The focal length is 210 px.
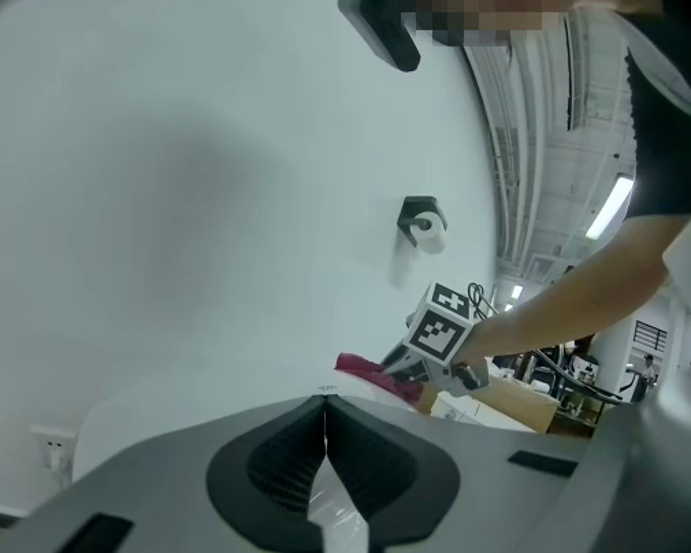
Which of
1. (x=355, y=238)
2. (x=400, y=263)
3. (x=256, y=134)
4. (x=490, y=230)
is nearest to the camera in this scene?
(x=256, y=134)

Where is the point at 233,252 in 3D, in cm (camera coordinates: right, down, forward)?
(-17.2, -3.9, 29.1)

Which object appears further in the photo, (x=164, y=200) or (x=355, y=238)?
(x=355, y=238)

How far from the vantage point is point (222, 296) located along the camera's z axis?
288 mm

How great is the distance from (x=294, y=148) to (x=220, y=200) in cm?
16.4

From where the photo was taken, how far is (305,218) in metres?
0.379

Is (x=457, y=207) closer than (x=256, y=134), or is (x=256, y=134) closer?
(x=256, y=134)

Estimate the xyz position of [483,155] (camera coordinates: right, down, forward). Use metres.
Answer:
(1.193, -1.043, 1.494)

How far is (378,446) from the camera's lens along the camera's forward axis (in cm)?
6.4

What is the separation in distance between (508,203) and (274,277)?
299.0 centimetres

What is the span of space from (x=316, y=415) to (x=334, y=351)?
0.442 metres

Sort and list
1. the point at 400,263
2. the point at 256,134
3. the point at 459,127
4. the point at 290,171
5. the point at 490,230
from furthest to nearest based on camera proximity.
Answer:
1. the point at 490,230
2. the point at 459,127
3. the point at 400,263
4. the point at 290,171
5. the point at 256,134

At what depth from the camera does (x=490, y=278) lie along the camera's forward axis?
316.2 centimetres

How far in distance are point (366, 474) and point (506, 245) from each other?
4018 millimetres

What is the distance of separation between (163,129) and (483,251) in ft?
8.215

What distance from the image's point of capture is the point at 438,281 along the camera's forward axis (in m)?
1.006

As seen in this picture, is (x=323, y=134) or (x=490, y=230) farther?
(x=490, y=230)

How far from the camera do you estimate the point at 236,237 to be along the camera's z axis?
0.952ft

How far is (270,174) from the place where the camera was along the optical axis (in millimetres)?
311

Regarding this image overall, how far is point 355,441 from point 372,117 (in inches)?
24.32

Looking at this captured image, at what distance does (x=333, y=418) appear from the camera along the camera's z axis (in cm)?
8.9

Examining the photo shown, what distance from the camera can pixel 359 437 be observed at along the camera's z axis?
7.3 centimetres

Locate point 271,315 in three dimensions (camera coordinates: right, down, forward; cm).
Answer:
(-13.6, 7.1, 36.0)
